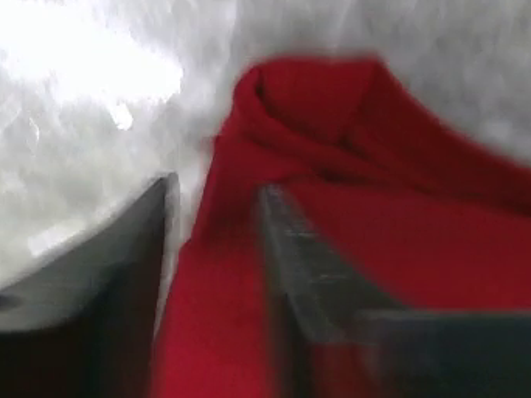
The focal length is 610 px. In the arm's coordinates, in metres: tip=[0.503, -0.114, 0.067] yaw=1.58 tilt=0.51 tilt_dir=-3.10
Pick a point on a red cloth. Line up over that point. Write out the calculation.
Red cloth: at (460, 227)
Going straight down, the gripper lands at: (221, 138)
Error right in the picture ≈ 0.071 m
Error up in the picture ≈ -0.022 m
Picture right, in the arm's axes = (cos(yaw), sin(yaw)) = (cos(1.58), sin(1.58)) = (-0.009, 1.000)
Picture up, in the arm's axes = (-sin(yaw), cos(yaw)) = (-1.000, -0.009)
Move = error right × picture right + error up × picture up = 0.071 × (-0.009, 1.000) + (-0.022) × (-1.000, -0.009) = (0.021, 0.071) m
Goal = tip + move = (0.503, -0.114) + (0.021, 0.071) = (0.524, -0.043) m
Length of the move = √(0.021² + 0.071²) = 0.074 m
Lined up before moving (within 0.02 m)? 0.074 ≥ 0.02, so no
